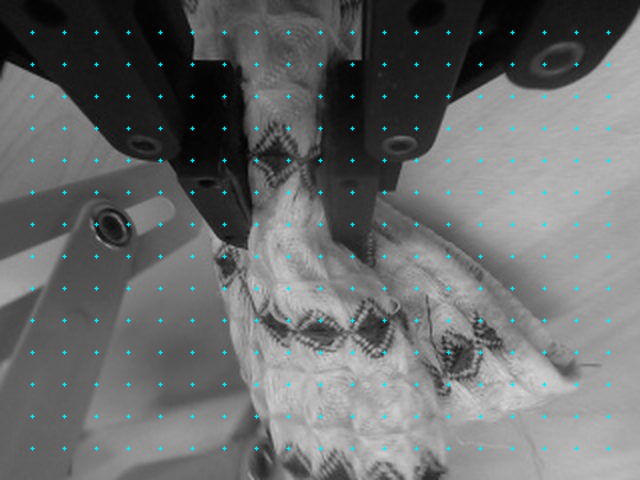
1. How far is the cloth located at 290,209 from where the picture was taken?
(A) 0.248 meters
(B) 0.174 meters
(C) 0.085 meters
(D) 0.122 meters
(C) 0.085 meters
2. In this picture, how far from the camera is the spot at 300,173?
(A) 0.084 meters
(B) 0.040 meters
(A) 0.084 meters
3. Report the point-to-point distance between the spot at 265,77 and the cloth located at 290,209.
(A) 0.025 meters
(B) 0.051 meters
(A) 0.025 meters
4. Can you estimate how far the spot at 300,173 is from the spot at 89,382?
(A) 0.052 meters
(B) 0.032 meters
(A) 0.052 meters
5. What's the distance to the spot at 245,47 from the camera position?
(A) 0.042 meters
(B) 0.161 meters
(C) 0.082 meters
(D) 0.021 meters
(C) 0.082 meters
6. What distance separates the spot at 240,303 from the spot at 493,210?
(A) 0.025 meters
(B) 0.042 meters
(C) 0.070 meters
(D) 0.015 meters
(C) 0.070 meters
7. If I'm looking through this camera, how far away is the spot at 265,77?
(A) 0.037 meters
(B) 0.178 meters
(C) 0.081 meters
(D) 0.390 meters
(C) 0.081 meters
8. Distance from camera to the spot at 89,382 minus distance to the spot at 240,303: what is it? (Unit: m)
-0.025 meters
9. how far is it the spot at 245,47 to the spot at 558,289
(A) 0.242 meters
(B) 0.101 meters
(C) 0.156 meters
(B) 0.101 meters
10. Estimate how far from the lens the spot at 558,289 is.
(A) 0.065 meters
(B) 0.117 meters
(B) 0.117 meters
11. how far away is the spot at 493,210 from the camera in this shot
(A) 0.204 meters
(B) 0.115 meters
(B) 0.115 meters
